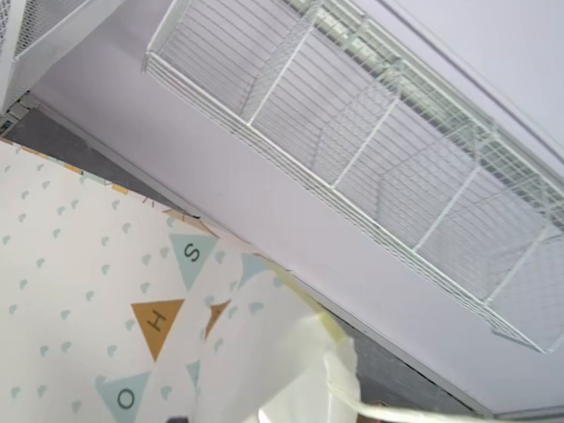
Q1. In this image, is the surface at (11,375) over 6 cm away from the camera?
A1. Yes.

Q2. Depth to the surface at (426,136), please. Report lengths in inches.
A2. 22.8 in.

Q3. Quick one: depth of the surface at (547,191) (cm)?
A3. 58.9 cm.

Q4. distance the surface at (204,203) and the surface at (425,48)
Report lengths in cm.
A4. 39.9 cm.

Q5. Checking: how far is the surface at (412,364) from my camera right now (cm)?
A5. 90.5 cm.

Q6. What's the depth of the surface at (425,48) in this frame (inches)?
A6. 19.9 in.

